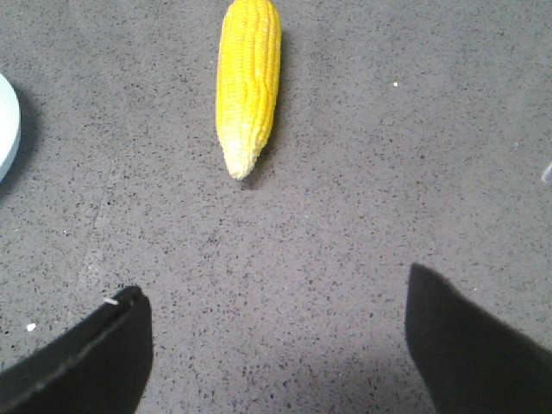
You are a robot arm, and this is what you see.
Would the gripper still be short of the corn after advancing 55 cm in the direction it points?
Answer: No
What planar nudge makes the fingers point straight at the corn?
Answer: Shift 2.4 cm left and 4.6 cm up.
